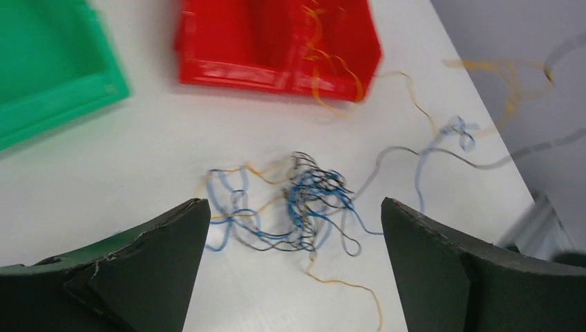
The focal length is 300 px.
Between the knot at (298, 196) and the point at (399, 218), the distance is 235 millimetres.
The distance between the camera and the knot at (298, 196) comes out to 354 millimetres.
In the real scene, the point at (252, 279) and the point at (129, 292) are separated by 238 millimetres, point to point.
